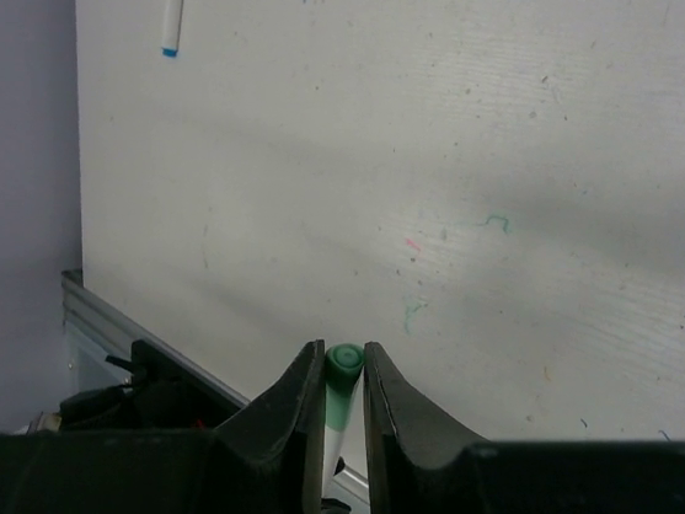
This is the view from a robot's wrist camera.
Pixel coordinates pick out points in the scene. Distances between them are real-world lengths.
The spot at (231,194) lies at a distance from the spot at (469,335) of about 9.5 inches.
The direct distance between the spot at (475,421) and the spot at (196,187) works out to 12.7 inches.
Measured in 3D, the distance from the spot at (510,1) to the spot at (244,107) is 8.9 inches.
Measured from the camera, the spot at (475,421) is 12.4 inches away.
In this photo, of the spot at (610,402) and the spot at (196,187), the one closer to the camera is the spot at (610,402).
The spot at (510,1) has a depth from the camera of 10.3 inches.
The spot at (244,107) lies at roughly 16.0 inches from the camera.
